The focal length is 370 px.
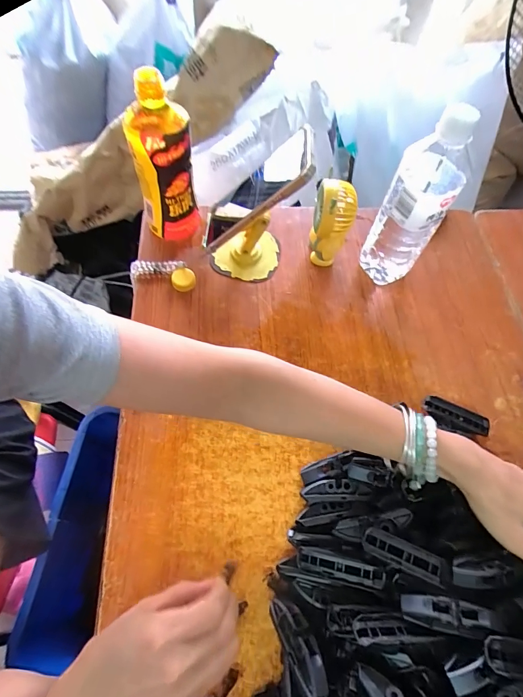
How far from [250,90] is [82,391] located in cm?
71.3

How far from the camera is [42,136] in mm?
1248

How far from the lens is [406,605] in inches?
11.43

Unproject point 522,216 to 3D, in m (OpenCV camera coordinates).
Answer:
(0.420, -0.213, 0.603)

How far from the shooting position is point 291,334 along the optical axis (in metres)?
0.460

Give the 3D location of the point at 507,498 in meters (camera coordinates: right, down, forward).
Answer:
(0.196, 0.119, 0.298)

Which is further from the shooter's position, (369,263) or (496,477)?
(369,263)

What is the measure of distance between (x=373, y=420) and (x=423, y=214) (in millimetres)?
235

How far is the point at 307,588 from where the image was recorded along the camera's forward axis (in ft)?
1.063

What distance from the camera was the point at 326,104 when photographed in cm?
74.7

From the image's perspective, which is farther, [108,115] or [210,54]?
[108,115]

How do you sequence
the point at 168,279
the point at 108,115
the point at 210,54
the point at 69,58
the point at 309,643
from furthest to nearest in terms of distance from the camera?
the point at 108,115, the point at 69,58, the point at 210,54, the point at 168,279, the point at 309,643

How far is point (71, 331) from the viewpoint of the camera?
9.17 inches

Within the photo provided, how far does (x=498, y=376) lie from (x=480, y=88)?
70.1cm

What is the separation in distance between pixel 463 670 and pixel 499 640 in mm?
34

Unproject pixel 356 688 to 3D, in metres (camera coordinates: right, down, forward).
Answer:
(0.068, 0.245, 0.270)

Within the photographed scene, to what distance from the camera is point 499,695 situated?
0.857 ft

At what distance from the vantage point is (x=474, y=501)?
0.306m

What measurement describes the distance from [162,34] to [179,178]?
2.608 feet

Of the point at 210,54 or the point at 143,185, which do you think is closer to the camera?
the point at 143,185

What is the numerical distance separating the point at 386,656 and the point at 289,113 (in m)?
0.811

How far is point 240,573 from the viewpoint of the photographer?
34.1 centimetres

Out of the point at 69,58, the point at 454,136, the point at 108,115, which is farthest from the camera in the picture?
the point at 108,115
